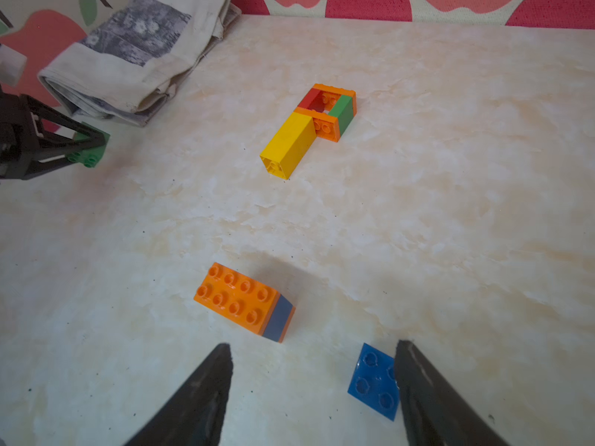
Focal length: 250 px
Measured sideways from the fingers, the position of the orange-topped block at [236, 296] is six centimetres to the left.
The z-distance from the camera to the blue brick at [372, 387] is sixteen centimetres.
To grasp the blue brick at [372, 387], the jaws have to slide right.
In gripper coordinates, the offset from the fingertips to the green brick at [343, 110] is four centimetres to the right, six centimetres up and twenty-eight centimetres forward.
